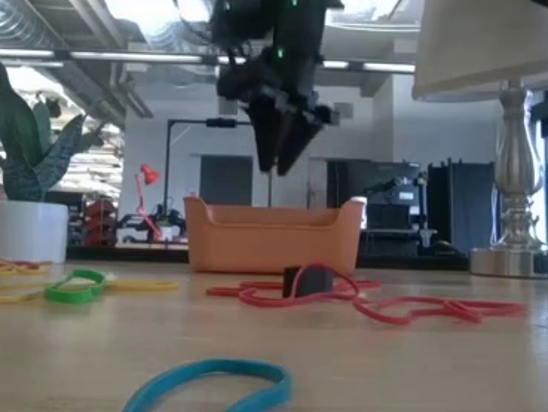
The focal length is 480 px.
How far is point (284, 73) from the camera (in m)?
0.539
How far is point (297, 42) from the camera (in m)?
0.538
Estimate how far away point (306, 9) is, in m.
0.538
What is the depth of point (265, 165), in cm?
54.8
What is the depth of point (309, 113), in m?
0.607
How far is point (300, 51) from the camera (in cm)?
53.3
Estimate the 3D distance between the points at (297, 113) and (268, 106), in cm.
7.8
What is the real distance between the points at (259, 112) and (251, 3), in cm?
13.3
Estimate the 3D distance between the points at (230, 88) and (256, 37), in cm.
11.7
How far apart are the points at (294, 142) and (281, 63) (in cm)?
9.4
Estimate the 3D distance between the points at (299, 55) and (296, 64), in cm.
1.0
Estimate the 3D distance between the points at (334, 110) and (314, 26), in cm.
11.2
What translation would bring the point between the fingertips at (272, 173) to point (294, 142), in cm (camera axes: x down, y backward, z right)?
-3.8, -1.1, 2.7
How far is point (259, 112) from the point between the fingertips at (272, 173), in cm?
7.7
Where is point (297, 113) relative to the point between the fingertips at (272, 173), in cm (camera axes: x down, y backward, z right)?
-7.2, -1.7, 3.1
